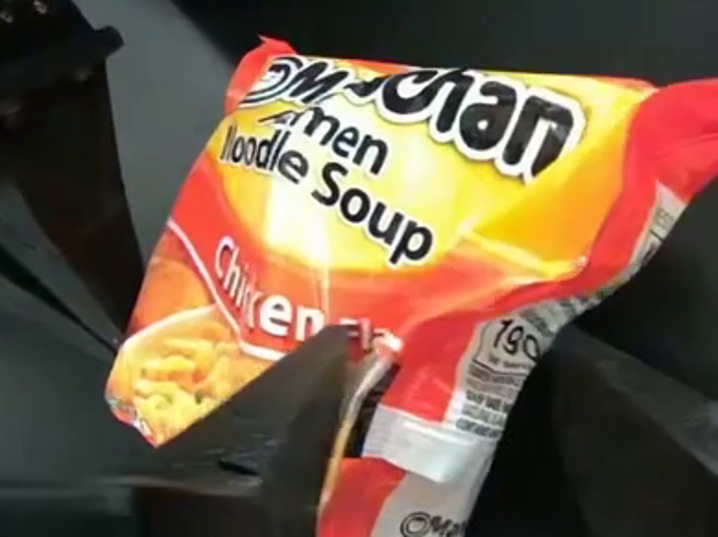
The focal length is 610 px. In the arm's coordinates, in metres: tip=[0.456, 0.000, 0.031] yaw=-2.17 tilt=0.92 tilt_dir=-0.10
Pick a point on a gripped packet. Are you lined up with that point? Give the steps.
Gripped packet: pixel (427, 205)
Where the gripper would land, going straight down: (464, 361)
Offset right in the image ≈ 0.005 m (as if seen from straight overhead; perspective puts the point's pixel left of the landing spot)
Offset up in the image ≈ 0.021 m
Image right, in the arm's axes = (cos(yaw), sin(yaw)) = (cos(-2.17), sin(-2.17)) = (-0.564, -0.826)
Image up, in the arm's axes = (-sin(yaw), cos(yaw)) = (0.826, -0.564)
Move = offset right × image right + offset up × image up = 0.005 × (-0.564, -0.826) + 0.021 × (0.826, -0.564) = (0.015, -0.016) m
New position = tip + move = (0.456, 0.000) + (0.015, -0.016) = (0.471, -0.016) m
Distance to move = √(0.015² + (-0.016)²) = 0.022 m
Lined up (within 0.02 m)? 0.022 ≥ 0.02, so no
